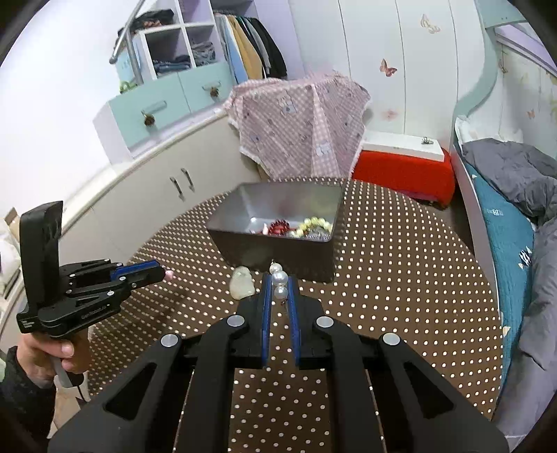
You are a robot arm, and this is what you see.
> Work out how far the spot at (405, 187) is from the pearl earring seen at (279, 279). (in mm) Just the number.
1400
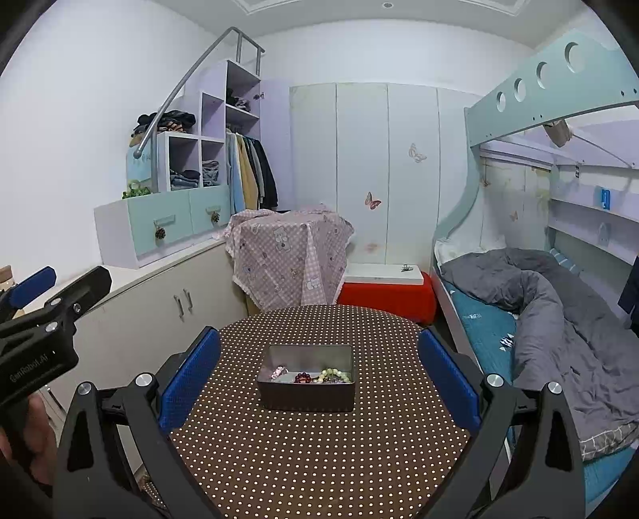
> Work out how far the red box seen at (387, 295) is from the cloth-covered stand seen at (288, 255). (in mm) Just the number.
762
